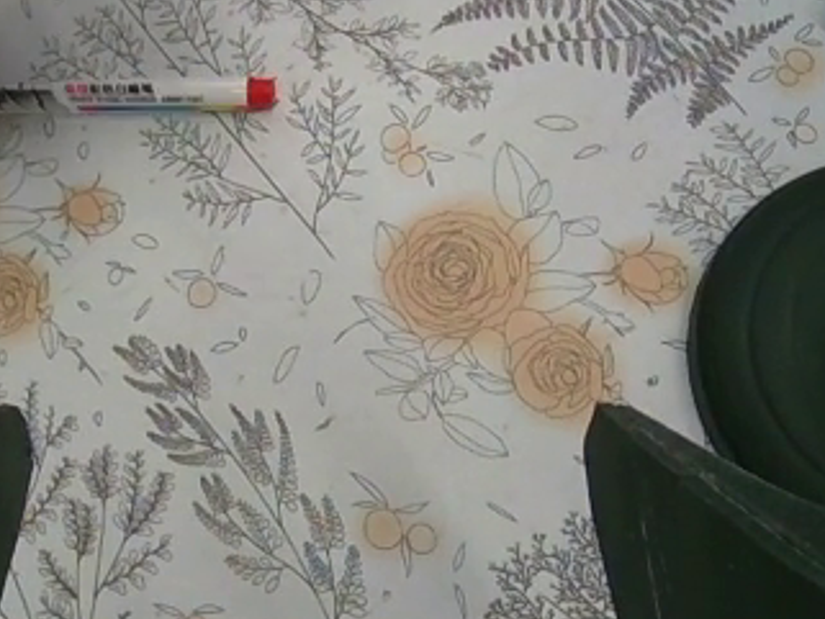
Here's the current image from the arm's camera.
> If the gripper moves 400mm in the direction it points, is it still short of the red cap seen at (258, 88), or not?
Nope.
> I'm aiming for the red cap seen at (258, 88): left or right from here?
Left.
